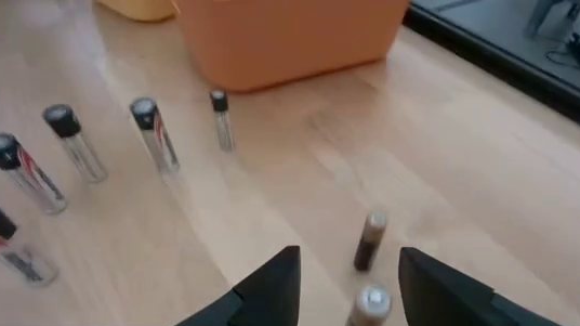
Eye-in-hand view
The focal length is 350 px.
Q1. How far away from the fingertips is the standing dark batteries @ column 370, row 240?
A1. 6.0 centimeters away.

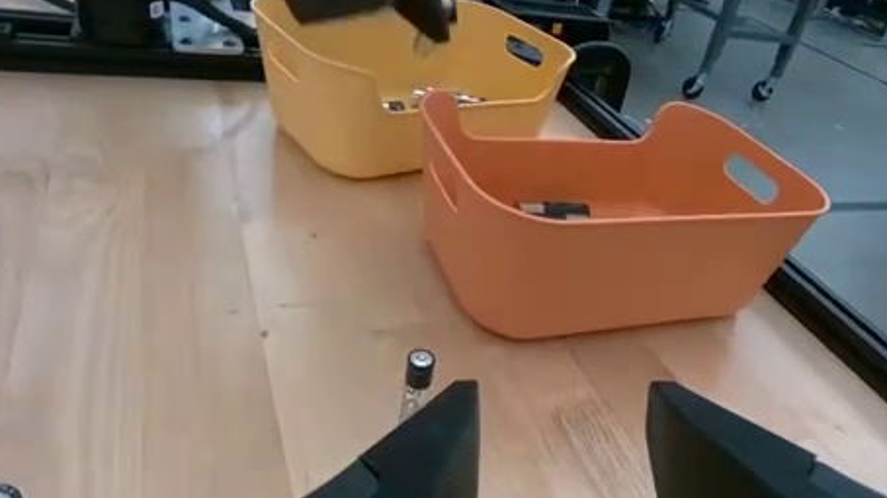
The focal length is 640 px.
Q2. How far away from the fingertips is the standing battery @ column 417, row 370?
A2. 13.1 centimeters away.

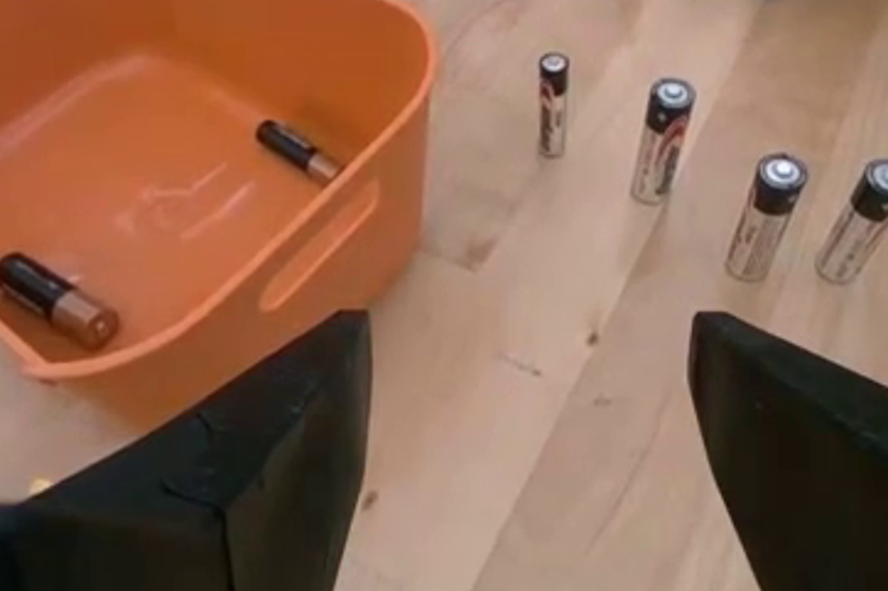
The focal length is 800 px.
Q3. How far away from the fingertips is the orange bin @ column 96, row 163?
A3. 26.2 centimeters away.

